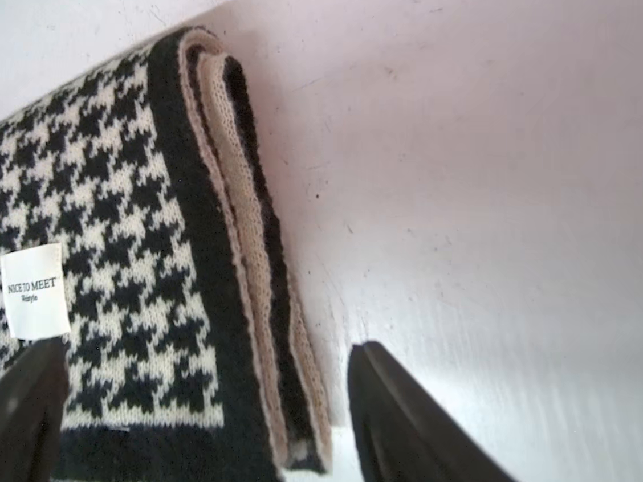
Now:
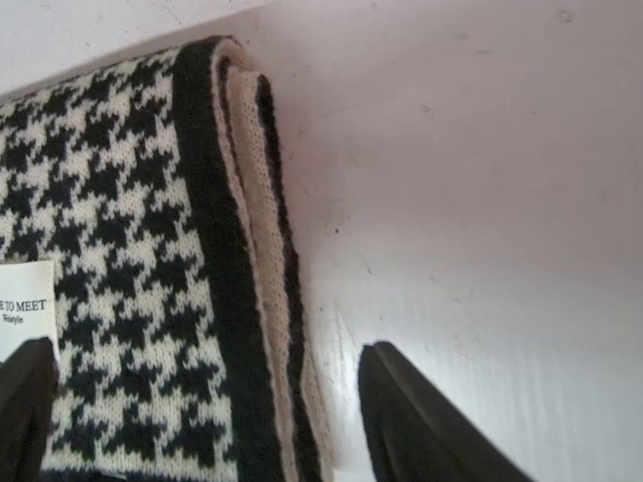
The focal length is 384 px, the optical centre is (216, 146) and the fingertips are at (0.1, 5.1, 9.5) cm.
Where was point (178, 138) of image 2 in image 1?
[154, 117]
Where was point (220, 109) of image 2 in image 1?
[189, 87]
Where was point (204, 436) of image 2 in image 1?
[194, 385]
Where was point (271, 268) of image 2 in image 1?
[251, 231]
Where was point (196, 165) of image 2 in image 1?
[170, 139]
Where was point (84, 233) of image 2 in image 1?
[84, 214]
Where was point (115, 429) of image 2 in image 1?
[118, 386]
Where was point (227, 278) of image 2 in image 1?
[205, 238]
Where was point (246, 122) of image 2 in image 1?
[216, 98]
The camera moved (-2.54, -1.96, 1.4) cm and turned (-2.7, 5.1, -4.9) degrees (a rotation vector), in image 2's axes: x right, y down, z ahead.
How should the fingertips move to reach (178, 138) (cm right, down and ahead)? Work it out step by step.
In image 1: (154, 117)
Lens distortion: small
Corrected for the turn = (154, 117) rotated by (2.7, -5.1, 4.9) degrees = (122, 91)
Shift in x = 122 - 178 = -56 px
Pixels from centre = 122 - 216 = -94 px
Depth = (focal length × move right - pixels from centre × move ahead) / shift = (384 × (-2.54) - (-94) × 1.4) / (-56) = (-975.36 - (-131.6)) / (-56) = -843.76 / (-56) = 15.1 cm
Right of the camera = (x - centre x) × depth / focal length = (178 - 216) × 15.1 / 384 = -1.5 cm
Down from the camera = (y - centre y) × depth / focal length = (138 - 146) × 15.1 / 384 = -0.3 cm
From the fingertips = (right, down, depth) - fingertips = (-1.5, -0.3, 15.1) - (0.1, 5.1, 9.5) = (-1.6, -5.4, 5.6) cm
Between the fingers? no
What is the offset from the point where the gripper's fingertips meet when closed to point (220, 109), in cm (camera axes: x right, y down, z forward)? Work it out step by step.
In image 1: (189, 87)
Lens distortion: small
Corrected for the turn = (189, 87) rotated by (2.7, -5.1, 4.9) degrees = (160, 64)
Shift in x = 160 - 220 = -60 px
Pixels from centre = 160 - 216 = -56 px
Depth = (focal length × move right - pixels from centre × move ahead) / shift = (384 × (-2.54) - (-56) × 1.4) / (-60) = (-975.36 - (-78.4)) / (-60) = -896.96 / (-60) = 14.9 cm
Right of the camera = (x - centre x) × depth / focal length = (220 - 216) × 14.9 / 384 = 0.2 cm
Down from the camera = (y - centre y) × depth / focal length = (109 - 146) × 14.9 / 384 = -1.4 cm
From the fingertips = (right, down, depth) - fingertips = (0.2, -1.4, 14.9) - (0.1, 5.1, 9.5) = (0.1, -6.5, 5.4) cm
Between the fingers? no
